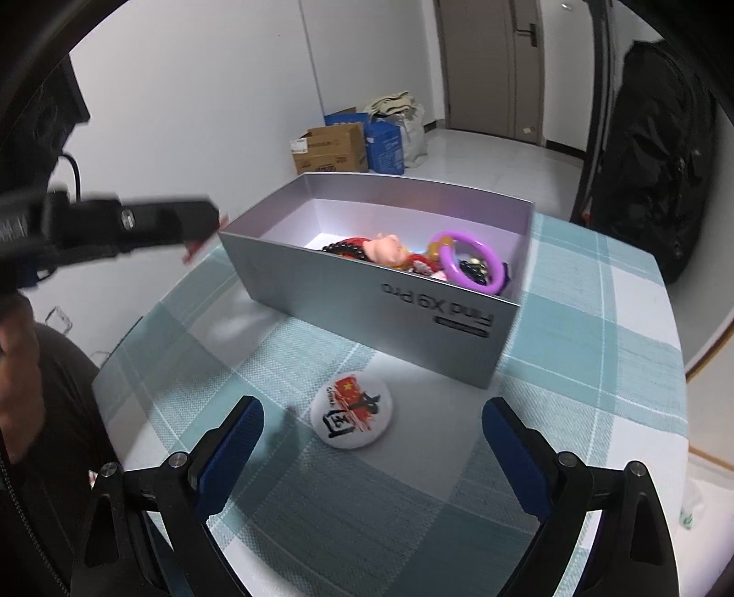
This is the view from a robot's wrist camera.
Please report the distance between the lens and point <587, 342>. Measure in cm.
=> 14.0 cm
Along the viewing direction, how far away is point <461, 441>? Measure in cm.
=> 11.9 cm
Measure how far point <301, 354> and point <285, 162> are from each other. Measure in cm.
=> 113.4 cm
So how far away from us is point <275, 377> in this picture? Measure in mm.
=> 156 mm
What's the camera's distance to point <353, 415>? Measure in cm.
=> 13.0 cm
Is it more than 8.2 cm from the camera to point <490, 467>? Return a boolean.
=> True
